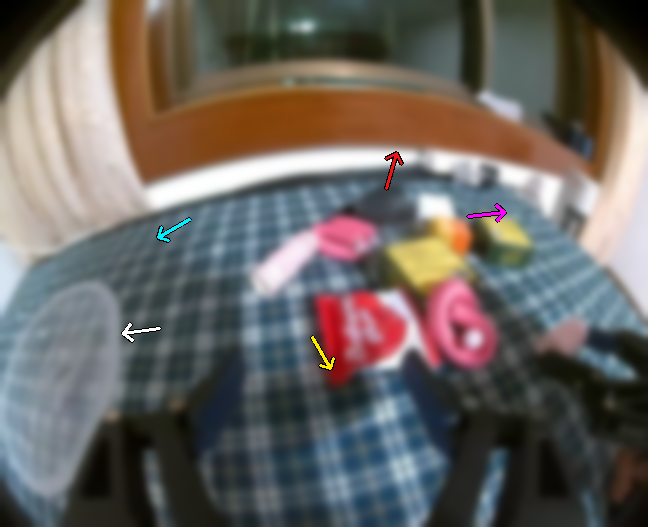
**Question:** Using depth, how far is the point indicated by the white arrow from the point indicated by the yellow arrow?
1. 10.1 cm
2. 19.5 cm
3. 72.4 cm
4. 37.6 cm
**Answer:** 2

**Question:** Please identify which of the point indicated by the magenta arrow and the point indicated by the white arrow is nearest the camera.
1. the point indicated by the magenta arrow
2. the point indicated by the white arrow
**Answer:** 2

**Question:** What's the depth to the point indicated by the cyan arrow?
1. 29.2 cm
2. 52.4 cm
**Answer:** 1

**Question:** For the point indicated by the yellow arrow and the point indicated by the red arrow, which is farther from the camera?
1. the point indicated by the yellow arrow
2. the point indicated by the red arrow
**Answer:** 2

